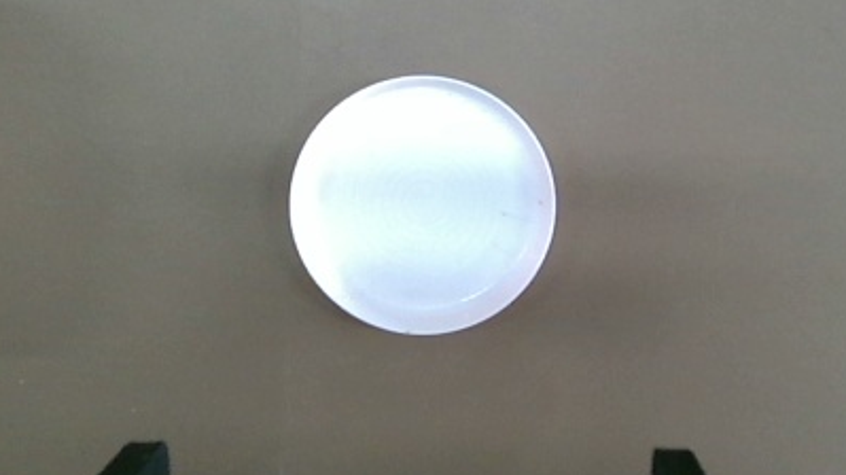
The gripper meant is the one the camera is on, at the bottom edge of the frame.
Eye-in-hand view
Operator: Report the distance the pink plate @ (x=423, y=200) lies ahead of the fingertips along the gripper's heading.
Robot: 16.7 inches
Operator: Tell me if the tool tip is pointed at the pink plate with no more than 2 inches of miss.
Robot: Yes
